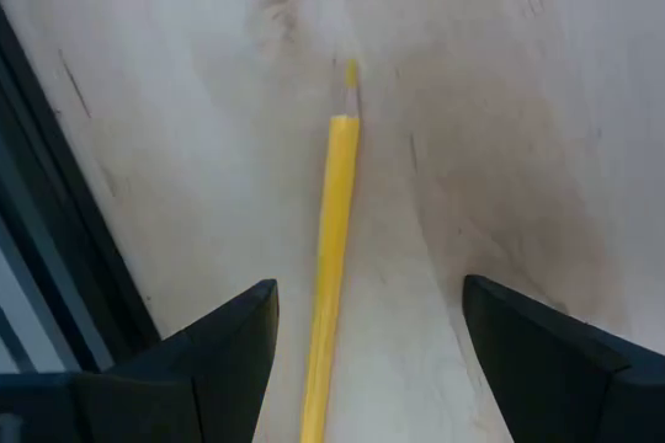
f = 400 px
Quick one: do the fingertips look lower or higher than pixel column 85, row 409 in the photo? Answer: Higher
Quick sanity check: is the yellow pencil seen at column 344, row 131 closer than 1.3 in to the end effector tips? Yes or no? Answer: No
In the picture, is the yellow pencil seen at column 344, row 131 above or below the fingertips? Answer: Above
